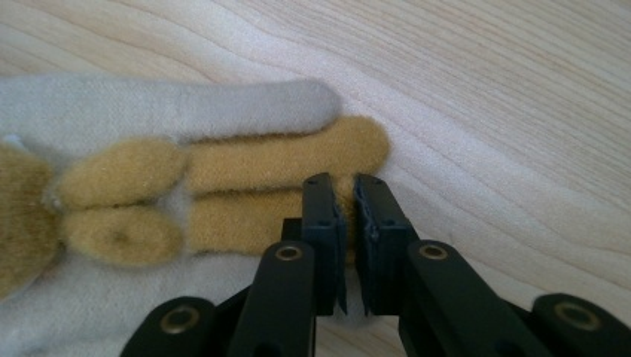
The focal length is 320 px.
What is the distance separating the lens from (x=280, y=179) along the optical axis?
91 mm

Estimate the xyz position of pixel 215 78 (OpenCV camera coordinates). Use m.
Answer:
(-0.038, -0.038, 0.122)

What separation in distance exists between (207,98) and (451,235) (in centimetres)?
9.2

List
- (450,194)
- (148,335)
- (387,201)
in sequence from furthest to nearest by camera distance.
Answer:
(450,194)
(387,201)
(148,335)

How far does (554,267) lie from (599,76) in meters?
0.073

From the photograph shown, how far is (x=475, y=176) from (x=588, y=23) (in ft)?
0.247

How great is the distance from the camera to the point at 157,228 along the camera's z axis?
0.086 meters

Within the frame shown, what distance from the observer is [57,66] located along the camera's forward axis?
0.123 meters

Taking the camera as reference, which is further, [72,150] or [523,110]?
[523,110]

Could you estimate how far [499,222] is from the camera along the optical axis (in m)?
0.113

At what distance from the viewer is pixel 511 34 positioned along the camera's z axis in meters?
0.123

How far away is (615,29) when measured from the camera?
122 mm

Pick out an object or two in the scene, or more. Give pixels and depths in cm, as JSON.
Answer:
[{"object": "yellow fuzzy leg", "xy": [246, 223], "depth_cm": 8.9}]

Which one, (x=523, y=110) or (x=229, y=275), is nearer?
(x=229, y=275)

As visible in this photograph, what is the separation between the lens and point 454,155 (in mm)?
116

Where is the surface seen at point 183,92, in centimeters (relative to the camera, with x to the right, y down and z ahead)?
(-4.0, -2.6, 9.7)

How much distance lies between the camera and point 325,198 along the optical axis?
0.080 metres

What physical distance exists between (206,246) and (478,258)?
90mm
